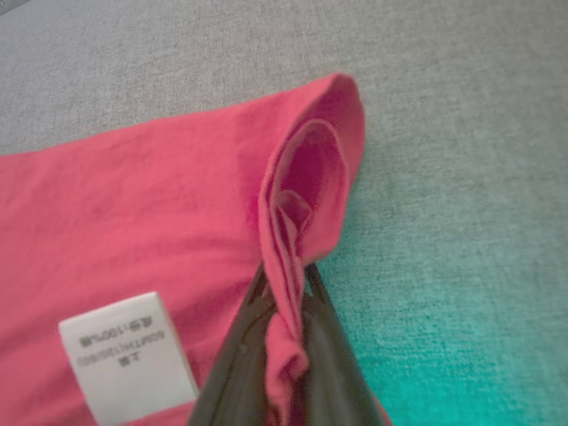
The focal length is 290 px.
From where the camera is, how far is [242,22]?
0.482 feet

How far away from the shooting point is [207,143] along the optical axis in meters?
0.11

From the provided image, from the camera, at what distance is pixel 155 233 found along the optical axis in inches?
4.16

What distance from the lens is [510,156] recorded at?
0.10 metres

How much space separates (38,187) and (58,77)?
8.1cm

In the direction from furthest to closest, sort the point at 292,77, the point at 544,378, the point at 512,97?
the point at 292,77 > the point at 512,97 > the point at 544,378

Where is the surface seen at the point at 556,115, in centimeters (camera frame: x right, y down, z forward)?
(9.3, -3.4, 9.9)

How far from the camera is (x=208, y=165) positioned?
11.0cm

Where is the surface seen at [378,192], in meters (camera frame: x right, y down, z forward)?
(0.033, -0.007, 0.102)

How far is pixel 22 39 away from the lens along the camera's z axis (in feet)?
0.67

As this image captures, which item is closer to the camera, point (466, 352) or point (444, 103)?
point (466, 352)

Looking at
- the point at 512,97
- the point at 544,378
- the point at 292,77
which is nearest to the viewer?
the point at 544,378

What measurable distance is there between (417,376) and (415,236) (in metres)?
0.04

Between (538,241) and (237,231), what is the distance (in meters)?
0.10

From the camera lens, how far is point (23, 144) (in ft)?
0.50

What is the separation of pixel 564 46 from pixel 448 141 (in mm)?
60

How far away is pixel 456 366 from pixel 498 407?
1.5cm

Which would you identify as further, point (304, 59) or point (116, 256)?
point (304, 59)

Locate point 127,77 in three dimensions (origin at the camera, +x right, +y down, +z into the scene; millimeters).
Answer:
(-79, -68, 150)

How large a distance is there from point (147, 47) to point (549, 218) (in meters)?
0.19

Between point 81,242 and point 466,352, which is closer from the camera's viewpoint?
point 466,352

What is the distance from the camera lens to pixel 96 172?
0.12 m

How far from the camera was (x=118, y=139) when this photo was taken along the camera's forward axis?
12.3 centimetres
